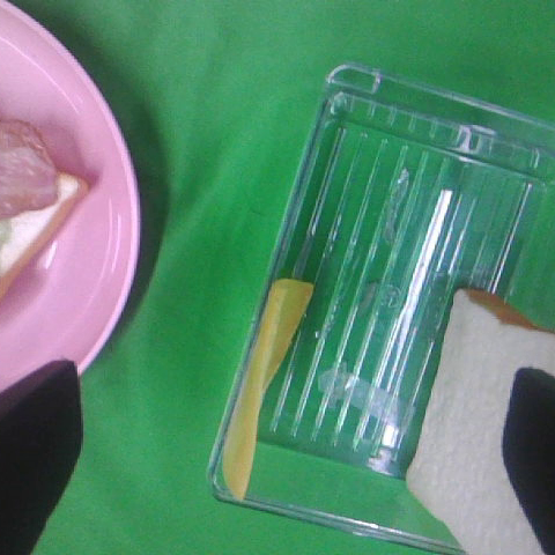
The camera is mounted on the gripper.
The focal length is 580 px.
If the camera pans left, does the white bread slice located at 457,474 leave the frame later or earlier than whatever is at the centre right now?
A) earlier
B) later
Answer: A
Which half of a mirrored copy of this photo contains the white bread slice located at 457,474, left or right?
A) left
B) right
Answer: A
